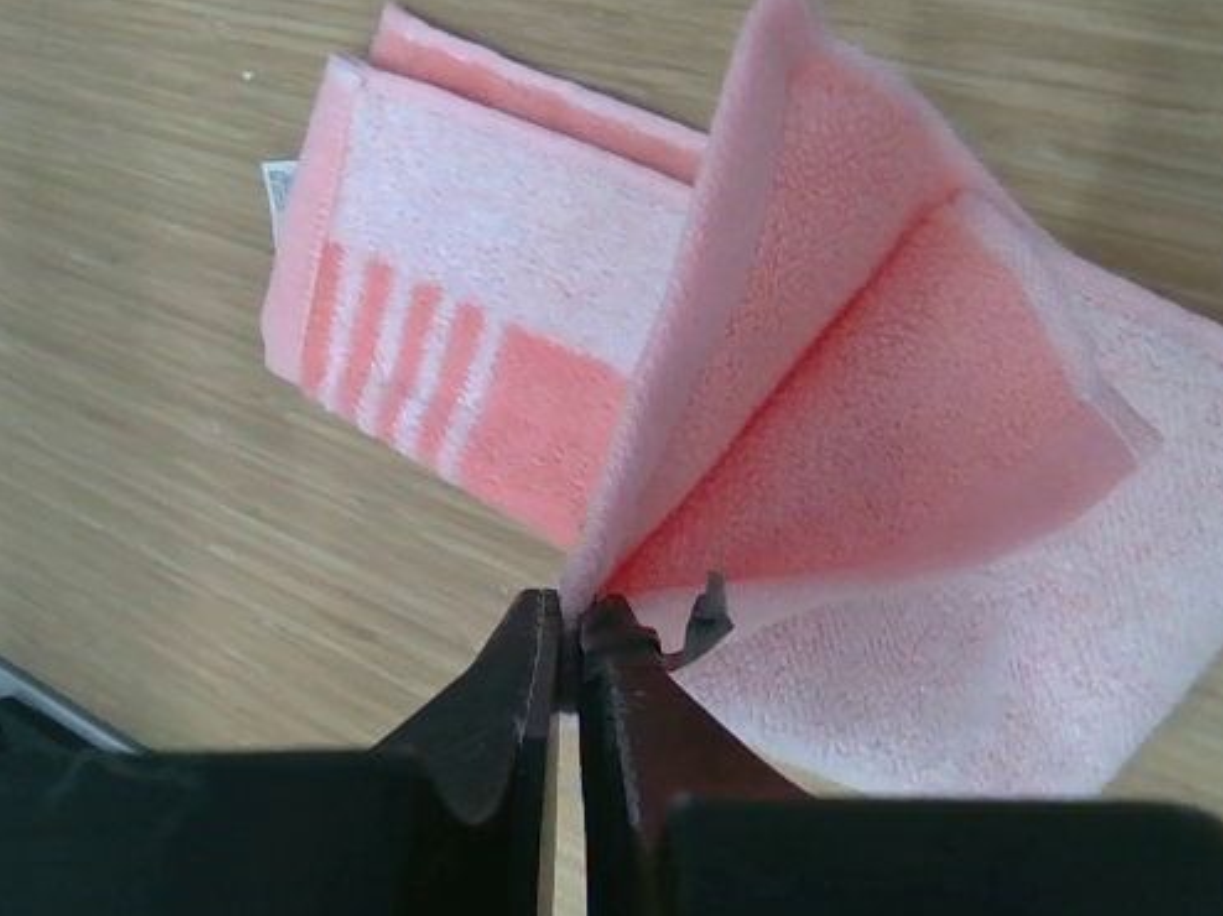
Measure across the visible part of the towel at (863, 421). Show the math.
Physical size ~ 28.6 cm
Edge pixels: (374, 42), (1194, 677)
Apparent size = sqrt((1194 - 374)**2 + (677 - 42)**2) = 1037 px
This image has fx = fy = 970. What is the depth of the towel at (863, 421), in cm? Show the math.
Depth = focal length * physical size / apparent size = 970 * 28.6 / 1037 = 26.8 cm
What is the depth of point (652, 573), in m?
0.17
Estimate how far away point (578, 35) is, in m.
0.27
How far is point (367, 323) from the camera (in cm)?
31.8
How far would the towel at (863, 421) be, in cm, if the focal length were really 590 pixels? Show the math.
Depth = focal length * physical size / apparent size = 590 * 28.6 / 1037 = 16.3 cm
